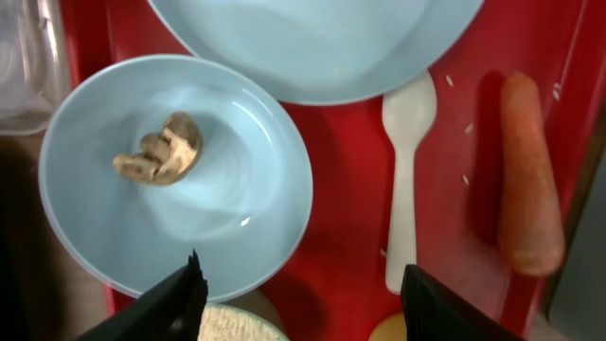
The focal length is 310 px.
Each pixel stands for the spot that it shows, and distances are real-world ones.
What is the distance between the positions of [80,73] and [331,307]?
21.0cm

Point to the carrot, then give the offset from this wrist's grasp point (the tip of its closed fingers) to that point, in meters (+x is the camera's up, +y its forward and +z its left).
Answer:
[529,180], offset (0.028, 0.092, -0.140)

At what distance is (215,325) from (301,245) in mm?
71

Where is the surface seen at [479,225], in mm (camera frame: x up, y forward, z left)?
(-39, 218, -126)

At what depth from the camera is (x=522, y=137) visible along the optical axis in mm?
184

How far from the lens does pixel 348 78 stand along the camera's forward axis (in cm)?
17.1

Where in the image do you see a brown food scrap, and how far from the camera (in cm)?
(162, 156), 14.7 cm

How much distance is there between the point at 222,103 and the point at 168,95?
2.7 centimetres

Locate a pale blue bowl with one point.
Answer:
[175, 180]

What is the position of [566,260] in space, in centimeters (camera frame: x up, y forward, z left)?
(-7.0, 24.2, -21.0)

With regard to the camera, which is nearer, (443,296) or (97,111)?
(443,296)

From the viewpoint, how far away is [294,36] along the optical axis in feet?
0.54

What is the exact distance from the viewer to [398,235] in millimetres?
207

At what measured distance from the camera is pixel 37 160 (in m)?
0.17

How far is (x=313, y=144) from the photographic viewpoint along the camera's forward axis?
0.19 m

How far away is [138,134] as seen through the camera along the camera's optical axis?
159mm

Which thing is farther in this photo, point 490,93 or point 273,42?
point 490,93

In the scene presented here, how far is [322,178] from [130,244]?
0.372ft

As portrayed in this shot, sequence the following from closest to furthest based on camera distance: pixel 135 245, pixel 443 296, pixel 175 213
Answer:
pixel 443 296, pixel 135 245, pixel 175 213

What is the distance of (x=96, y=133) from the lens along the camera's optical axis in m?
0.14
